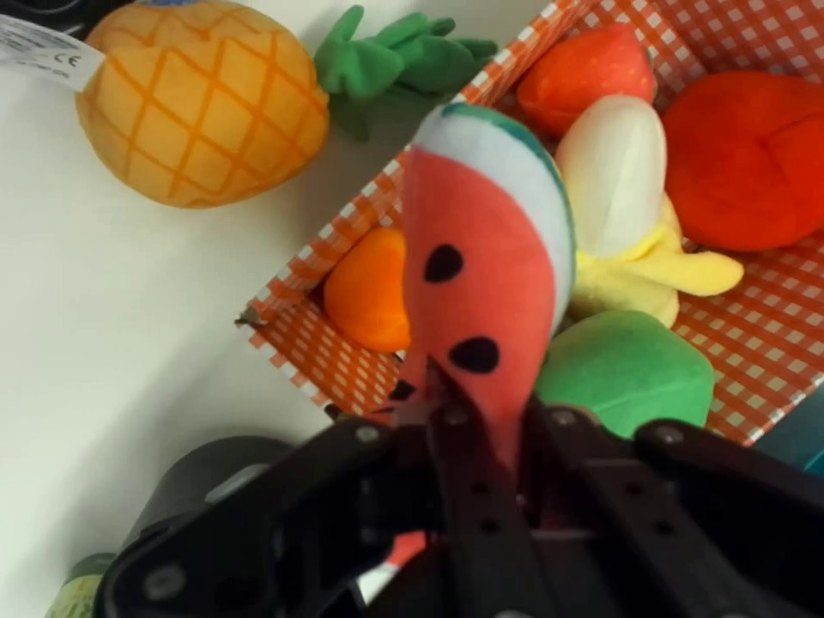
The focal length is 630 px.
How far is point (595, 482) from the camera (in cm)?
9.9
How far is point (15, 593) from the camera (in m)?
0.346
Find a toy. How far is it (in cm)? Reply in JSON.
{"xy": [765, 130], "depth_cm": 24.6}
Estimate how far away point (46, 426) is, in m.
0.327
